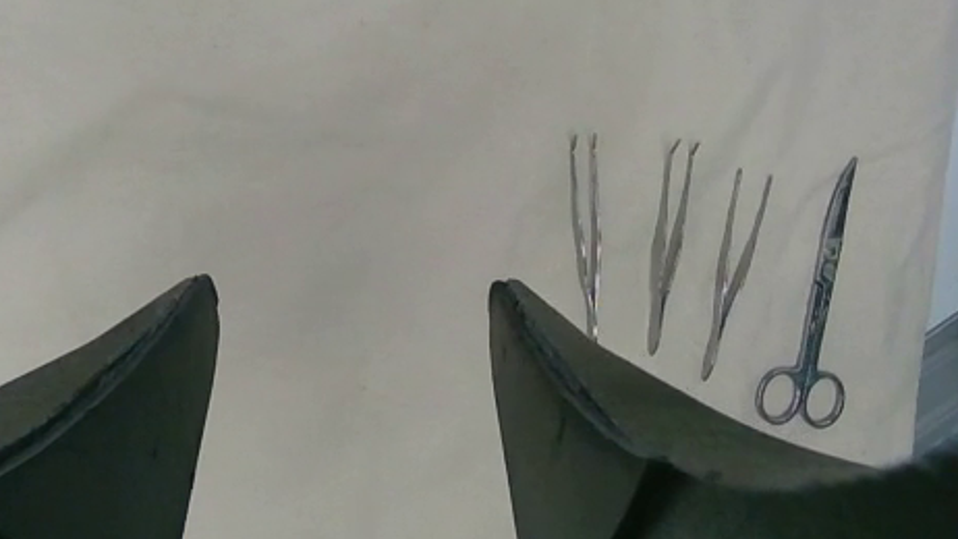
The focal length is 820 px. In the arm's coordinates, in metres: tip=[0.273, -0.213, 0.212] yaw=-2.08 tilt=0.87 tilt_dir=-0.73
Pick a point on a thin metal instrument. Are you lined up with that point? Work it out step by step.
Thin metal instrument: pixel (726, 282)
Going straight down, the gripper lands at: (261, 218)
Offset right in the picture ≈ 0.221 m
Offset up in the picture ≈ -0.032 m
Picture right, in the arm's axes = (cos(yaw), sin(yaw)) = (cos(-2.08), sin(-2.08)) = (-0.487, -0.873)
Picture up, in the arm's axes = (-sin(yaw), cos(yaw)) = (0.873, -0.487)
Move = offset right × picture right + offset up × picture up = 0.221 × (-0.487, -0.873) + (-0.032) × (0.873, -0.487) = (-0.136, -0.177) m
New position = tip + move = (0.273, -0.213) + (-0.136, -0.177) = (0.137, -0.390) m
Length of the move = √((-0.136)² + (-0.177)²) = 0.223 m
Lined up (within 0.02 m)? 0.223 ≥ 0.02, so no
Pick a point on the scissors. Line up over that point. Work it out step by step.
Scissors: pixel (805, 376)
Going straight down, the gripper lands at: (261, 218)
Offset right in the picture ≈ 0.270 m
Offset up in the picture ≈ -0.080 m
Picture right, in the arm's axes = (cos(yaw), sin(yaw)) = (cos(-2.08), sin(-2.08)) = (-0.487, -0.873)
Picture up, in the arm's axes = (-sin(yaw), cos(yaw)) = (0.873, -0.487)
Move = offset right × picture right + offset up × picture up = 0.270 × (-0.487, -0.873) + (-0.080) × (0.873, -0.487) = (-0.201, -0.197) m
New position = tip + move = (0.273, -0.213) + (-0.201, -0.197) = (0.072, -0.410) m
Length of the move = √((-0.201)² + (-0.197)²) = 0.281 m
Lined up to begin with (within 0.02 m)? 0.281 ≥ 0.02, so no
